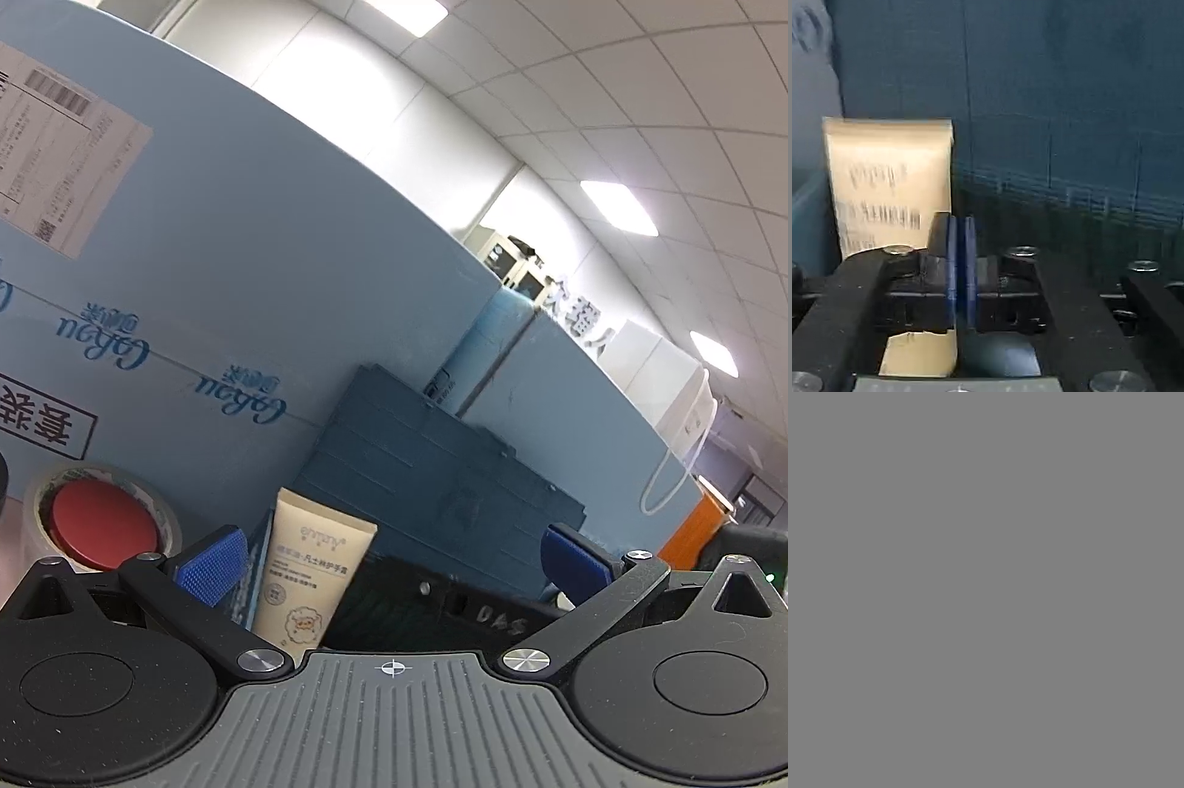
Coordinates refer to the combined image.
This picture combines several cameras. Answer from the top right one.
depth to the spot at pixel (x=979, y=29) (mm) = 134
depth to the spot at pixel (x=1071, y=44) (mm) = 124
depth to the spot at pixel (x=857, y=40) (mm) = 154
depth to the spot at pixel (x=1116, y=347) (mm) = 71
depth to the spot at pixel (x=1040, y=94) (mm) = 133
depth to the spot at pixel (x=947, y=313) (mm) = 93
